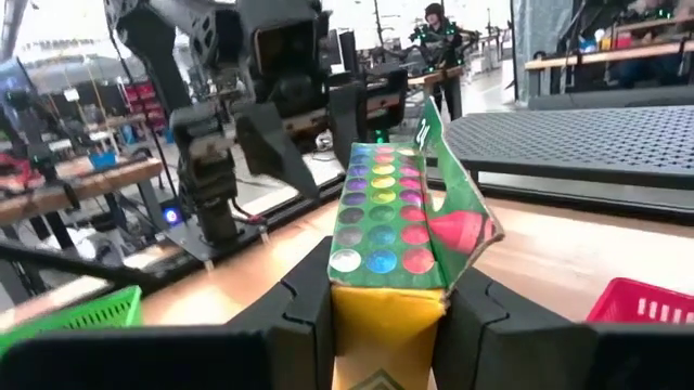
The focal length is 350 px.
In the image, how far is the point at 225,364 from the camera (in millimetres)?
34

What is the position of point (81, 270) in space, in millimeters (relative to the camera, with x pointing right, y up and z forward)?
(-355, -104, 470)

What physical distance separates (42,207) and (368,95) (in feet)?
5.395

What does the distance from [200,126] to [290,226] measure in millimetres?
249

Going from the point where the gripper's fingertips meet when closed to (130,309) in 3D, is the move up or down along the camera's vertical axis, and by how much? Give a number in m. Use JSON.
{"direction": "down", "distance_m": 0.114}

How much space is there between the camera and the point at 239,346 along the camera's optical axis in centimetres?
3.4

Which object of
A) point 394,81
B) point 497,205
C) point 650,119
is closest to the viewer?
point 394,81

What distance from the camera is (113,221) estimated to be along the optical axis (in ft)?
8.927

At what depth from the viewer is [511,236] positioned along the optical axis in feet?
1.643

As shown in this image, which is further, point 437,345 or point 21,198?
point 21,198

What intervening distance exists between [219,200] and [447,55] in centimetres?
362.1

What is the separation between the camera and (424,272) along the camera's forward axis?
0.080 m

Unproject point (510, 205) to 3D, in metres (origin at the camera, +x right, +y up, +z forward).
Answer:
(0.279, -0.021, 0.594)

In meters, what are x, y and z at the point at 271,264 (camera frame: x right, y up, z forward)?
(-0.115, -0.113, 0.551)

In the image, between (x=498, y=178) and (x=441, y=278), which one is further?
(x=498, y=178)

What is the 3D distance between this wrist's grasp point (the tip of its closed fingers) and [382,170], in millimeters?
27

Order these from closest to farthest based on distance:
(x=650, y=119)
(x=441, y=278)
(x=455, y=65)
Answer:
(x=441, y=278)
(x=650, y=119)
(x=455, y=65)

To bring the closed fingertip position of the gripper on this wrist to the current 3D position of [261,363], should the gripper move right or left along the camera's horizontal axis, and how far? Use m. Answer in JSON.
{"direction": "left", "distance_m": 0.019}

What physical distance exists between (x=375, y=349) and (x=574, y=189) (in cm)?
61.2

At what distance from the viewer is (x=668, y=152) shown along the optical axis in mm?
293

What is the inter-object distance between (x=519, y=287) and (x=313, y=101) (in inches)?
12.19

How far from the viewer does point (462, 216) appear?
7.8cm

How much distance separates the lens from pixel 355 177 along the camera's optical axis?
11.6 centimetres

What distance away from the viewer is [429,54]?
3595 mm

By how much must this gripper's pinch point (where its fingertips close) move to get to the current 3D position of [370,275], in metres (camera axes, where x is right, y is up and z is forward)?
(-0.005, 0.000, -0.031)

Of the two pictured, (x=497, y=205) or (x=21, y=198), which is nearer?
(x=497, y=205)

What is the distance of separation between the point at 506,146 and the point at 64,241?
3.195m
